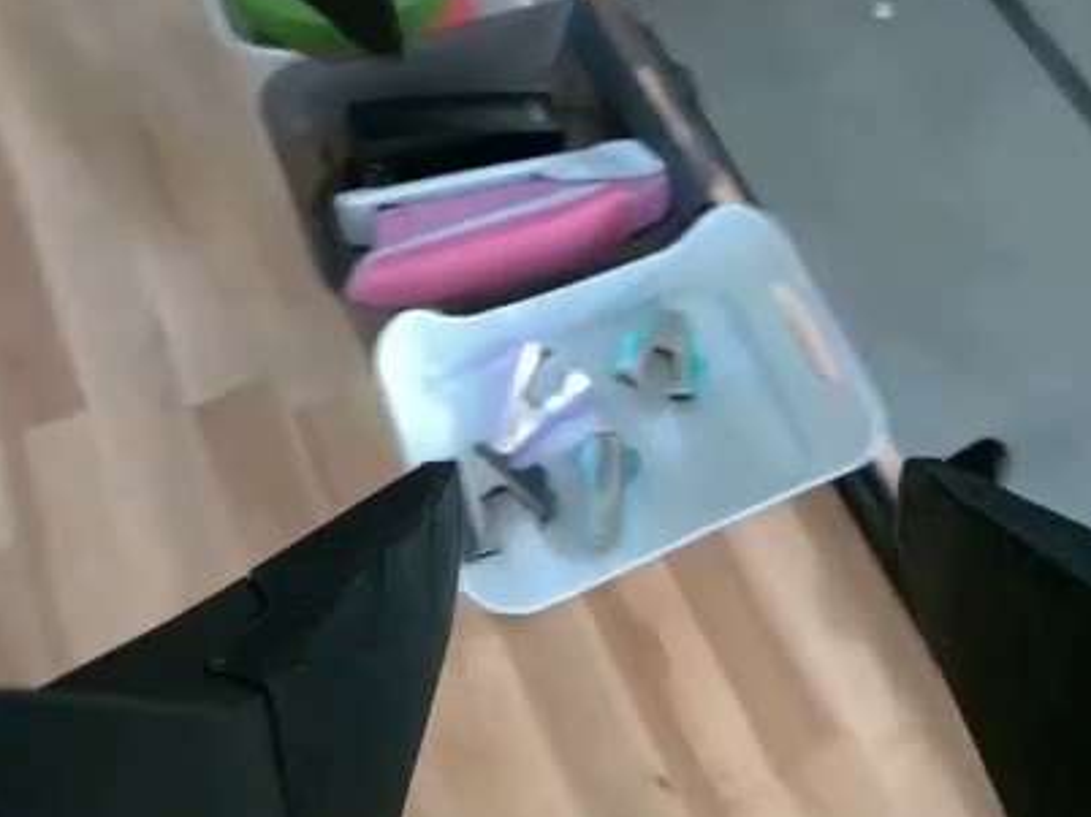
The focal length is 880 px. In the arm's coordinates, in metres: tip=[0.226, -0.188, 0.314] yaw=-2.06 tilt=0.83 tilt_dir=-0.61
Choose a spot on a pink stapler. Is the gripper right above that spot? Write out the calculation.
Pink stapler: at (476, 232)
Going straight down, the gripper lands at: (542, 700)
Error right in the image ≈ -0.043 m
Error up in the image ≈ 0.207 m
Image right, in the arm's axes = (cos(yaw), sin(yaw)) = (cos(-2.06), sin(-2.06)) = (-0.470, -0.883)
Image up, in the arm's axes = (-sin(yaw), cos(yaw)) = (0.883, -0.470)
Move = error right × image right + error up × image up = -0.043 × (-0.470, -0.883) + 0.207 × (0.883, -0.470) = (0.203, -0.059) m
Target = tip + move = (0.226, -0.188) + (0.203, -0.059) = (0.429, -0.247) m
Length of the move = √(0.203² + (-0.059)²) = 0.211 m
Lined up (within 0.02 m)? 0.211 ≥ 0.02, so no
